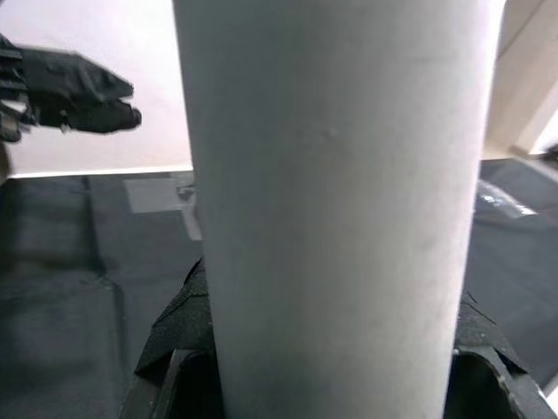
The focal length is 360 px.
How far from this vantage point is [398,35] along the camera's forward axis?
0.139 feet

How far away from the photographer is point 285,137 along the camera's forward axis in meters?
0.046

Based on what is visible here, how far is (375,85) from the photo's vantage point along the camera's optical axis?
0.144ft

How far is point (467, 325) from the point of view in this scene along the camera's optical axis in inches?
2.57

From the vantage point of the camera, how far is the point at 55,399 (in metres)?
0.208

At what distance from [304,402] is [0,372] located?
0.792ft

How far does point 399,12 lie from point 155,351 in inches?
2.46

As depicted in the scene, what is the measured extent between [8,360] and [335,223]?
258 mm

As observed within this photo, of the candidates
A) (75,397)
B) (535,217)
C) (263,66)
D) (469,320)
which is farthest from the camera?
(535,217)

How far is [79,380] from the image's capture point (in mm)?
217

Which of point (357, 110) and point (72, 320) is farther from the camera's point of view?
point (72, 320)

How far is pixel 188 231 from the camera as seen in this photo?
34.0cm

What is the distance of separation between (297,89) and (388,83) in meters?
0.011

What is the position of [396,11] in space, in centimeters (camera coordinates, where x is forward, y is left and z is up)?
(4.2, -1.4, 2.3)

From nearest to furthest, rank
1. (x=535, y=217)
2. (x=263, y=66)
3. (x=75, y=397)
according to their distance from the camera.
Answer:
(x=263, y=66), (x=75, y=397), (x=535, y=217)

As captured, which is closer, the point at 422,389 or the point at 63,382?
the point at 422,389

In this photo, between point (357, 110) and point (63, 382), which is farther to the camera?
point (63, 382)

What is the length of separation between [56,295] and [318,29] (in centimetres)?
28.6

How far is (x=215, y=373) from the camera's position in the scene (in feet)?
0.201

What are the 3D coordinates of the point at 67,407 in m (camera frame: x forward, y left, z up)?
(0.206, 0.121, -0.113)

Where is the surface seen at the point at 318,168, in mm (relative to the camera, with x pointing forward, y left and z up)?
(47, -5, 5)

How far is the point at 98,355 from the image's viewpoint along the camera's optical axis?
231 millimetres

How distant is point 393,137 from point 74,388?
0.245m
